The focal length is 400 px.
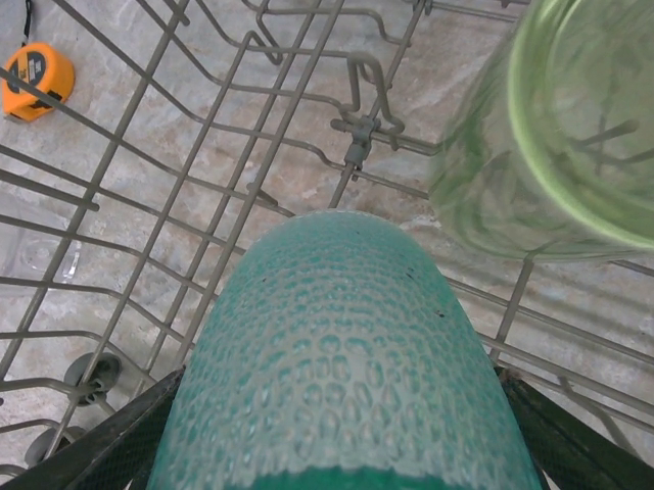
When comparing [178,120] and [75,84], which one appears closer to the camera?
[178,120]

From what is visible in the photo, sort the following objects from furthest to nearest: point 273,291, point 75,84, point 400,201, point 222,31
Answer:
1. point 75,84
2. point 222,31
3. point 400,201
4. point 273,291

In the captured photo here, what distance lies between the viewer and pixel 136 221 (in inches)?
11.97

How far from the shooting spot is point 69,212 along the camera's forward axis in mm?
321

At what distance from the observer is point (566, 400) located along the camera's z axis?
0.242 feet

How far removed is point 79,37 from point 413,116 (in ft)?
1.043

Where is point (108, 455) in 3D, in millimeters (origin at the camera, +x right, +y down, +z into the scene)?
(-41, 39, 73)

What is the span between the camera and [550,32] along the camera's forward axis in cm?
7.2

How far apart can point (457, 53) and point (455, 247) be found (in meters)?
0.136

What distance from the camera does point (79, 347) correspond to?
0.292 metres

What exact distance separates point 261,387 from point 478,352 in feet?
0.150

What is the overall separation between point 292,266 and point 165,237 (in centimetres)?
23.3

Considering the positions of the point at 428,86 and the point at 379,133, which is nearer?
the point at 379,133

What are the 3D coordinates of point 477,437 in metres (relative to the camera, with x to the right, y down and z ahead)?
(0.024, 0.032, 0.065)

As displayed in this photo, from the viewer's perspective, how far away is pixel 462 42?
10.70 inches

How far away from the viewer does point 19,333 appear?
20.9cm

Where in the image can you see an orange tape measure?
(36, 80)

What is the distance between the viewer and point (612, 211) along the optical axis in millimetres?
71
